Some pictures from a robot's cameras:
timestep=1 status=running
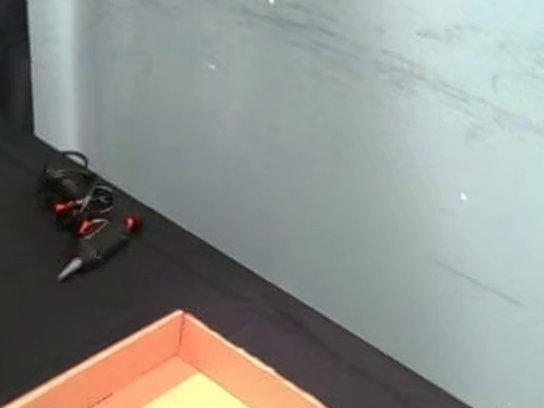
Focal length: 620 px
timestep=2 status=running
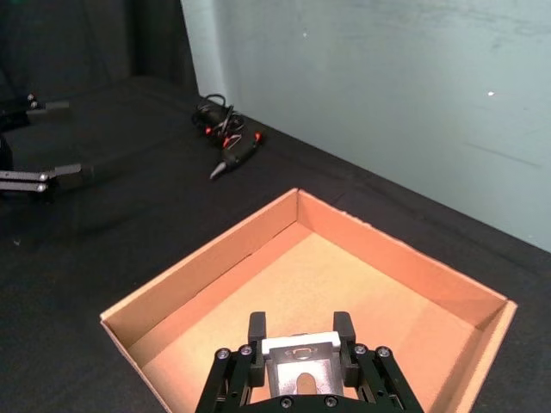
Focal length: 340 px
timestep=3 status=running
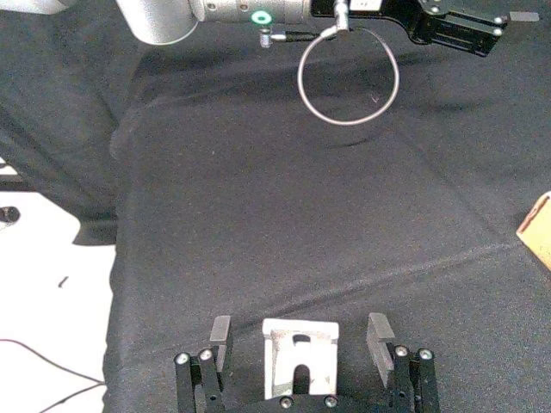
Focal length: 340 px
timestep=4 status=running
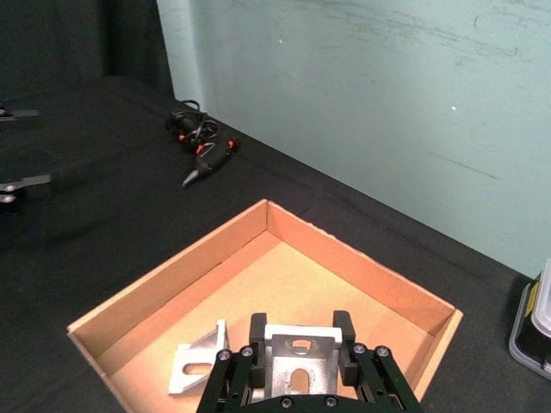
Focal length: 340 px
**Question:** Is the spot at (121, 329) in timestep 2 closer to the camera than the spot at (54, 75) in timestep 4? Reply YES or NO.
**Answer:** YES

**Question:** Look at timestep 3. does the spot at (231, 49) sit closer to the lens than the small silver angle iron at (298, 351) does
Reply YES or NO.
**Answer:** NO

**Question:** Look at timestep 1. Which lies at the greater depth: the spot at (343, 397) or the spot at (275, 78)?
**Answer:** the spot at (275, 78)

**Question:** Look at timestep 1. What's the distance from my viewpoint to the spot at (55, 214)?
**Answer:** 58.9 cm

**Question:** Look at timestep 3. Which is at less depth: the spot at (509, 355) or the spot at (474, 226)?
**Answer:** the spot at (509, 355)

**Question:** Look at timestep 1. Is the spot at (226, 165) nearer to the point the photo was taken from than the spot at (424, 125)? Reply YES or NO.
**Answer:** NO

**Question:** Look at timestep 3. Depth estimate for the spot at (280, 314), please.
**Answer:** 20.7 cm

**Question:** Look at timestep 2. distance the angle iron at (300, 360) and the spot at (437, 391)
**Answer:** 13.4 cm

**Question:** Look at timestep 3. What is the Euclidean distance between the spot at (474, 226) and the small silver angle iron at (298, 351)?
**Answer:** 15.0 cm

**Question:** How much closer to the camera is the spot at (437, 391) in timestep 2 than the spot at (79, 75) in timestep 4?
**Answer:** 49.8 cm

